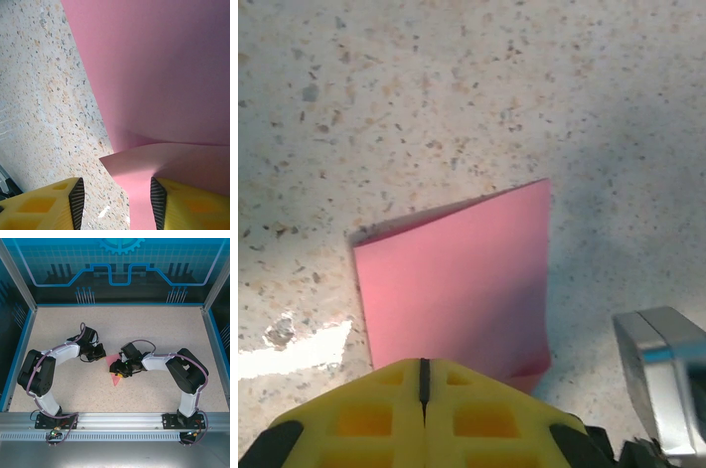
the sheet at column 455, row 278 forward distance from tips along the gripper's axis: 6.2 centimetres
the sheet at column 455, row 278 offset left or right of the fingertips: 1.2 centimetres right
